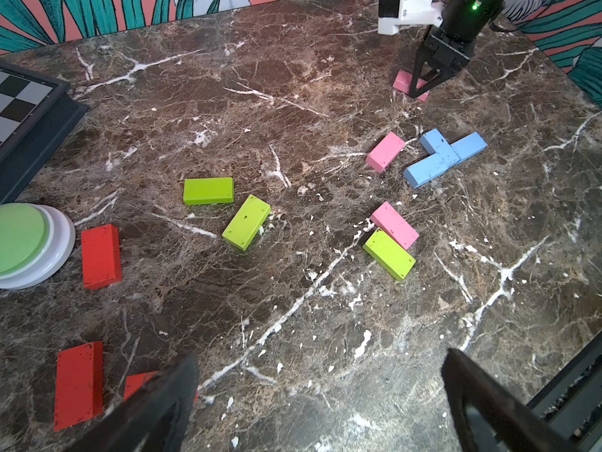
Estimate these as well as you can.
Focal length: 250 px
Relative to my fingers, the paired pink block at x=386, y=219 is on my right.
The lateral offset of the red block at x=78, y=391 from the gripper fingertips is 8.6 inches to the left.
I need to move sideways to line up with the paired lime green block at x=382, y=247, and the move is 3.1 inches to the right.
The estimated depth of the paired pink block at x=386, y=219 from the camera is 13.1 inches.
